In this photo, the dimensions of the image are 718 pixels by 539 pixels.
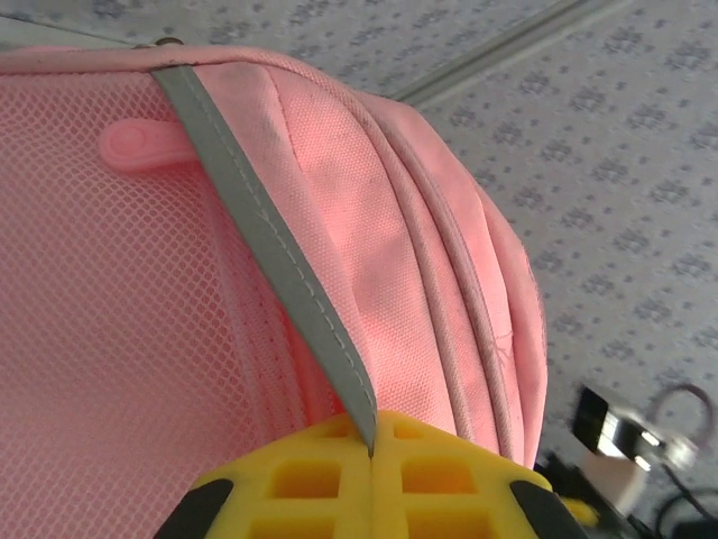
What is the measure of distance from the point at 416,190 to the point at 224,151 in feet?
0.218

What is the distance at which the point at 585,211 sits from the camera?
716mm

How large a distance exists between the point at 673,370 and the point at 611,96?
442 mm

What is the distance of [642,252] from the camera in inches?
26.95

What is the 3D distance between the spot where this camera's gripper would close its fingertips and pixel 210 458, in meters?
0.039

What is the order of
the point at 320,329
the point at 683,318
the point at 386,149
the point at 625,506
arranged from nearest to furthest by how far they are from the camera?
the point at 320,329 < the point at 386,149 < the point at 625,506 < the point at 683,318

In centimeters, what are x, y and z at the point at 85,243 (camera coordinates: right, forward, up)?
(-6.4, 10.0, 0.6)

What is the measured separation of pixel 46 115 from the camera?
0.097m

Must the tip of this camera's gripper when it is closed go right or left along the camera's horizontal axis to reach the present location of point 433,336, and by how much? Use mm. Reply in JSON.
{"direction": "right", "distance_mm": 19}

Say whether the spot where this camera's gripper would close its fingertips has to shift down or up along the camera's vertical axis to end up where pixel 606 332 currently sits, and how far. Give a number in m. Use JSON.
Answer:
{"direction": "down", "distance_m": 0.071}

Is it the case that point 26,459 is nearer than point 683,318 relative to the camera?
Yes

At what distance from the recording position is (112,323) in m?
0.100

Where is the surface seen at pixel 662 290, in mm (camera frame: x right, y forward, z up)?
(466, 682, -31)

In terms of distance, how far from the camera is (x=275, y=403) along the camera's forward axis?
103 mm

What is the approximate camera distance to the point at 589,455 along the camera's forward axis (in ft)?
1.048

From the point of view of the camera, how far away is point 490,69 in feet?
2.417

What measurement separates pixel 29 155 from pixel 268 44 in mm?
464

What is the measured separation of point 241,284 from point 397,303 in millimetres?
45

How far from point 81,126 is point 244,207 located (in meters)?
0.047

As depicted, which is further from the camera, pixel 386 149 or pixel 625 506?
pixel 625 506

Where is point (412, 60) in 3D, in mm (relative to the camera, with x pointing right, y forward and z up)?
(74, 682, 327)

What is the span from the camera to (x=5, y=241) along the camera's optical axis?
9.7cm

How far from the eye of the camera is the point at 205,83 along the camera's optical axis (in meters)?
0.100

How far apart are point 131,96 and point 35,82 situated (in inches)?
0.81

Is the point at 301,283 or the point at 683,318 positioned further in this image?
the point at 683,318

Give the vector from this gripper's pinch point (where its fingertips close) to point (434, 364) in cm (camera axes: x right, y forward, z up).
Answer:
(1.9, 3.3, 0.8)

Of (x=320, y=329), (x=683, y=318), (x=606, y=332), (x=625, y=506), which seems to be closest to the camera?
(x=320, y=329)
